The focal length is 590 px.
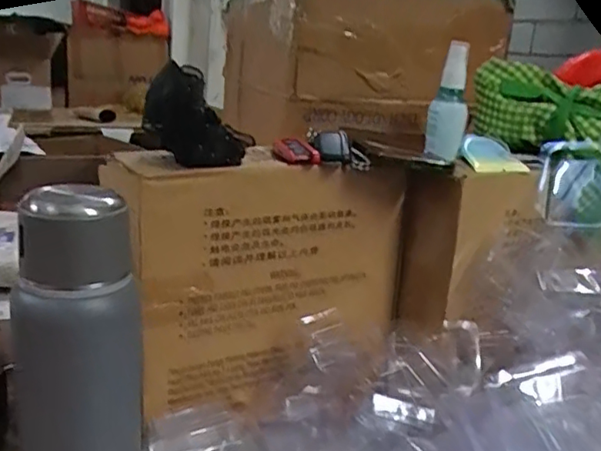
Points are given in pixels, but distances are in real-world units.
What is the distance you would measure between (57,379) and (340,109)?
489mm

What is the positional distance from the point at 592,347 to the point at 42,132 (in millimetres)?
2689

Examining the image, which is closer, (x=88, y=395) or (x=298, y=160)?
(x=88, y=395)

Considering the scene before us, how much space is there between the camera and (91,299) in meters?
0.38

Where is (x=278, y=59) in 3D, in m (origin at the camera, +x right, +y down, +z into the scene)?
(-0.038, -0.291, 1.037)

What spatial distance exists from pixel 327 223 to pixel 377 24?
366 mm

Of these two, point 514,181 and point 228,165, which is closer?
point 228,165

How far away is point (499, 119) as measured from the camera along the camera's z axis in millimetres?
670

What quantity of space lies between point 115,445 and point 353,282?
0.27 m

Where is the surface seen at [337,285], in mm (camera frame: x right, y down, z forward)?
(38, 61, 608)

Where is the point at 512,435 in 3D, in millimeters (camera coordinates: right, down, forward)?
(157, 156, 438)

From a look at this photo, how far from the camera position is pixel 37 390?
44.5cm

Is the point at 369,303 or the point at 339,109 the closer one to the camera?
the point at 369,303

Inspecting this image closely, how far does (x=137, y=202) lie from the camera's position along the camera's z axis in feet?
1.70

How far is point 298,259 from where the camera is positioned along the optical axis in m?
0.58

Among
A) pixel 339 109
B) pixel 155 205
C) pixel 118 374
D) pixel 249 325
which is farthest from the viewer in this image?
pixel 339 109

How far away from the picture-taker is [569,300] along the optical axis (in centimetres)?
51.2

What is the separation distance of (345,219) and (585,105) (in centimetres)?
28.8

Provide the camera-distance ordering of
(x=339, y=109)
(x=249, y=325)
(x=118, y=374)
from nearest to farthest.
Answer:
(x=118, y=374), (x=249, y=325), (x=339, y=109)

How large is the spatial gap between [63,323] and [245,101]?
775mm

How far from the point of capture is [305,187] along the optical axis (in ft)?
1.86

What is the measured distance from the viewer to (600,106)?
622 millimetres

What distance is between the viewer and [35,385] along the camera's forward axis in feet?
1.45
